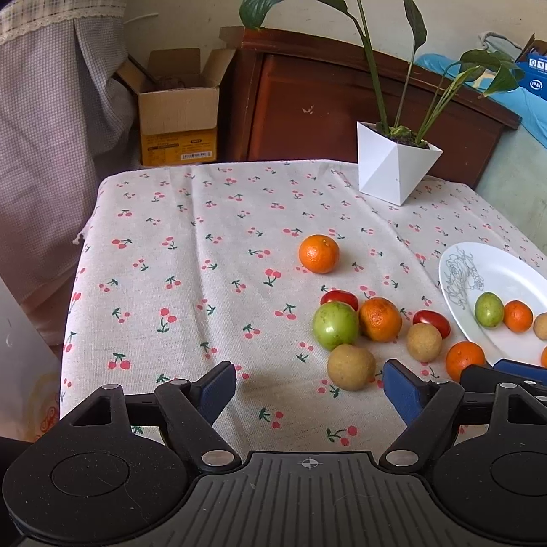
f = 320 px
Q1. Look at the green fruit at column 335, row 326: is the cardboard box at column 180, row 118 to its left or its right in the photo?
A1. Left.

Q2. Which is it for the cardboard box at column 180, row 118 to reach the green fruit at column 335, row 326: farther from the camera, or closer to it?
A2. Closer.

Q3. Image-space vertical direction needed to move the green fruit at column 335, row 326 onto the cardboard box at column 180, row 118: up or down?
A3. Up.

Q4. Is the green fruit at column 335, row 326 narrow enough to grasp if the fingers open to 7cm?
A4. Yes.

